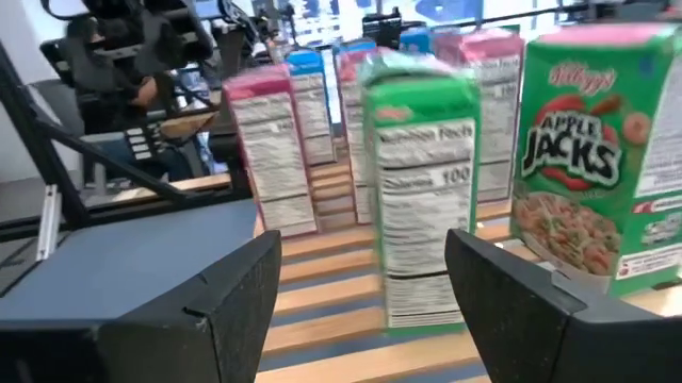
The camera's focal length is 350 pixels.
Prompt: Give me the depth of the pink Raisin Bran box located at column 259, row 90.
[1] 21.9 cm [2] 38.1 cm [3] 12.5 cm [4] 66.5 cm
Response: [1]

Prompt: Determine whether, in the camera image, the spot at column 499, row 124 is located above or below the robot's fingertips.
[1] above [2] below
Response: [1]

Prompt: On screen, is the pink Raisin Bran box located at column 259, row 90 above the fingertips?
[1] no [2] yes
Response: [2]

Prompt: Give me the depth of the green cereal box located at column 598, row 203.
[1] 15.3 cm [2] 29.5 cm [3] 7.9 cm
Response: [1]

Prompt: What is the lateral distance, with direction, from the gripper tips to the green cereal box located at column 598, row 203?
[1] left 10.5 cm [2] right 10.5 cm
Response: [2]

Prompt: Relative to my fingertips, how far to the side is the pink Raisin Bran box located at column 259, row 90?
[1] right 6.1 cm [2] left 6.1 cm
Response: [2]

